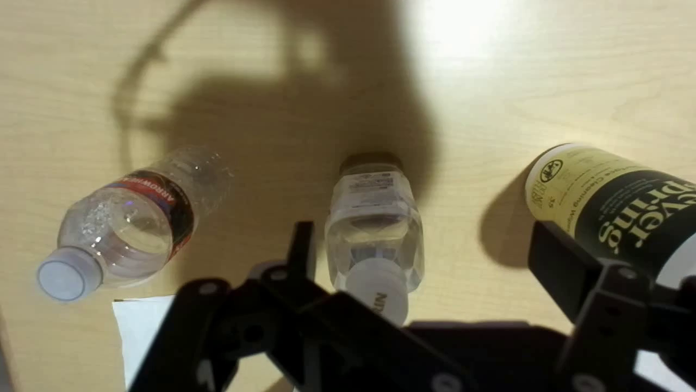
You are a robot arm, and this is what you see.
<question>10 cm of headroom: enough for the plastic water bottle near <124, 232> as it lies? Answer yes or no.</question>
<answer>No</answer>
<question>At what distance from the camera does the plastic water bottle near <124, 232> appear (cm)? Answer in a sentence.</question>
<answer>In camera coordinates, the plastic water bottle near <124, 232> has a depth of 23 cm.</answer>
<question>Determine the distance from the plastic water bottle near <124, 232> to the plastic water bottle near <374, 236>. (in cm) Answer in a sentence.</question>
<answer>A string stretched from the plastic water bottle near <124, 232> to the plastic water bottle near <374, 236> would measure 14 cm.</answer>
